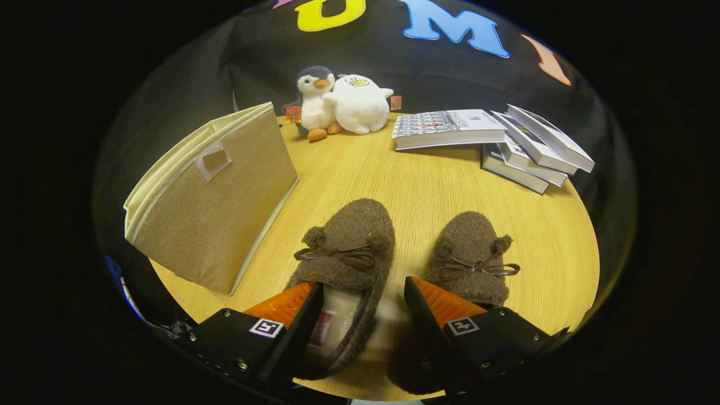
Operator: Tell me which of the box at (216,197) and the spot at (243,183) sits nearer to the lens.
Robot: The closer one is the box at (216,197).
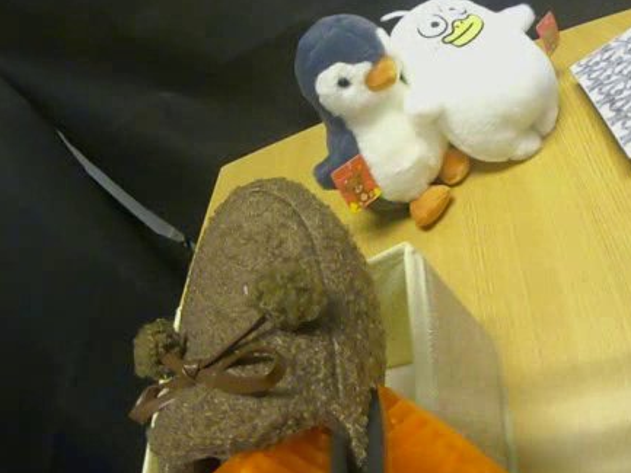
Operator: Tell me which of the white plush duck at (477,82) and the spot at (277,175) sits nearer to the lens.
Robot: The closer one is the white plush duck at (477,82).
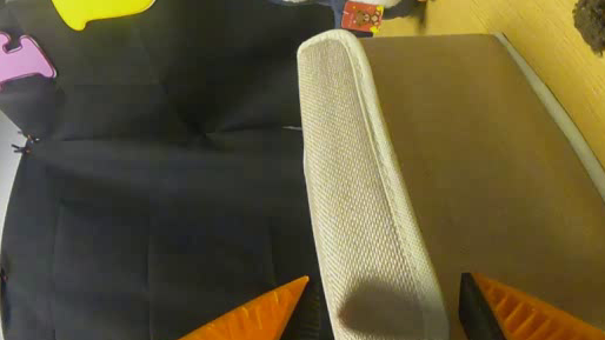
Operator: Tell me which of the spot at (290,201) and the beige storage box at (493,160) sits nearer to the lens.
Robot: The closer one is the beige storage box at (493,160).
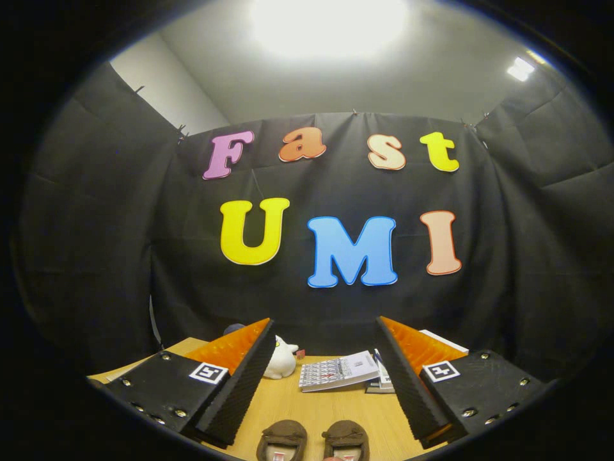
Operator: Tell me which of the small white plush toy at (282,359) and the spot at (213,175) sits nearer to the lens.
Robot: The closer one is the small white plush toy at (282,359).
